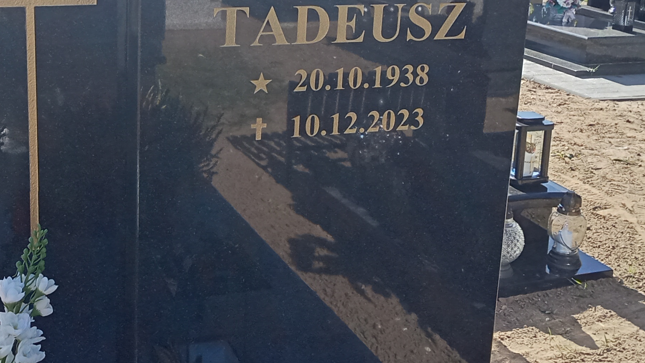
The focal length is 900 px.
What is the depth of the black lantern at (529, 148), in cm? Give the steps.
Edge pixels: (534, 111), (526, 185)
Actual span: about 22.7 cm
Span in the image = sqrt((534 - 526)^2 + (185 - 111)^2) = 74 px
Depth = focal length * actual span / span in the image = 900 * 22.7 / 74 = 276.1 cm
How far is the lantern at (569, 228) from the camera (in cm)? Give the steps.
Edge pixels: (569, 190), (565, 277)
Actual span: about 27.6 cm
Span in the image = sqrt((569 - 565)^2 + (277 - 190)^2) = 87 px
Depth = focal length * actual span / span in the image = 900 * 27.6 / 87 = 285.5 cm
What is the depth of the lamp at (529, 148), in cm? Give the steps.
Edge pixels: (534, 111), (526, 184)
Actual span: about 22.5 cm
Span in the image = sqrt((534 - 526)^2 + (184 - 111)^2) = 73 px
Depth = focal length * actual span / span in the image = 900 * 22.5 / 73 = 277.4 cm
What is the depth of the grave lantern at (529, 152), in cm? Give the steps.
Edge pixels: (533, 111), (525, 185)
Actual span: about 22.8 cm
Span in the image = sqrt((533 - 525)^2 + (185 - 111)^2) = 74 px
Depth = focal length * actual span / span in the image = 900 * 22.8 / 74 = 277.3 cm
